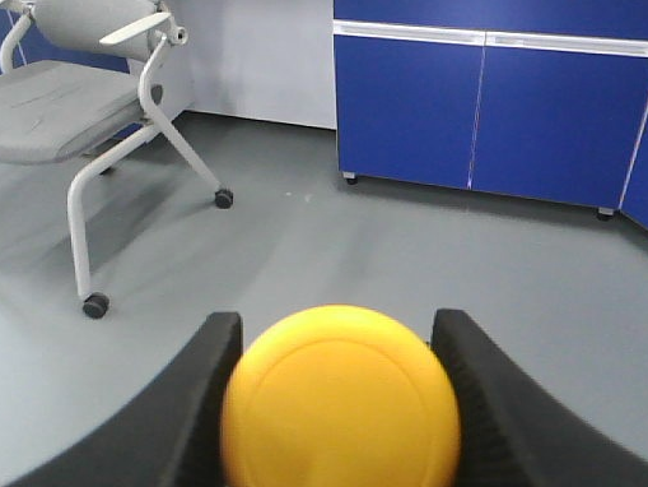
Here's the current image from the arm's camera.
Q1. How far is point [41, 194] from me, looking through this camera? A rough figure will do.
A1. 205 centimeters

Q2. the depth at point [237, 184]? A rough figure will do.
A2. 204 centimeters

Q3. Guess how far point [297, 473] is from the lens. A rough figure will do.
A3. 10 centimeters

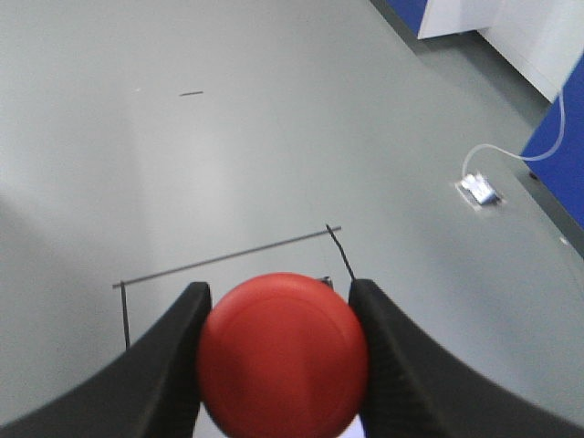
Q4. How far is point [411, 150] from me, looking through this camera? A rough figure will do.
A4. 156 centimeters

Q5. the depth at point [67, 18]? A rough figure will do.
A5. 203 centimeters

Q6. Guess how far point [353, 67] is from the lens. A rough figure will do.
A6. 185 centimeters

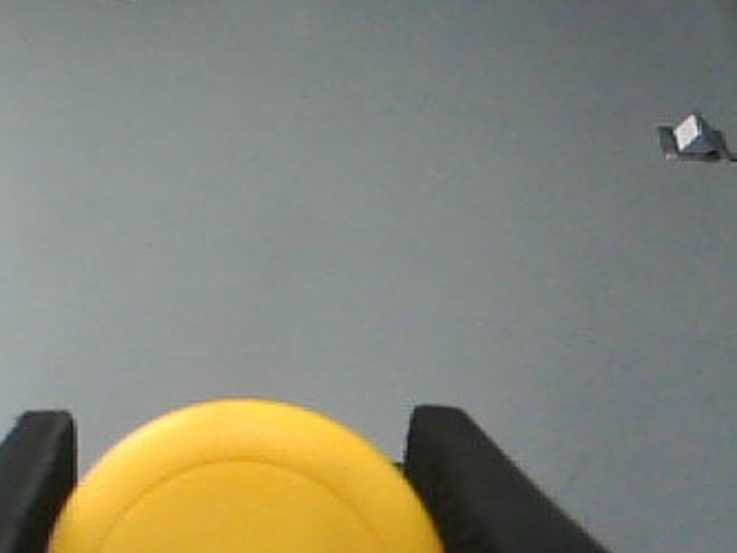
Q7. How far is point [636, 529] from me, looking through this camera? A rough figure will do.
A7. 141 centimeters

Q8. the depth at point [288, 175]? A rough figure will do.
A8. 204 centimeters

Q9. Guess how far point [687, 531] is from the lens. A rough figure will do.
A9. 141 centimeters

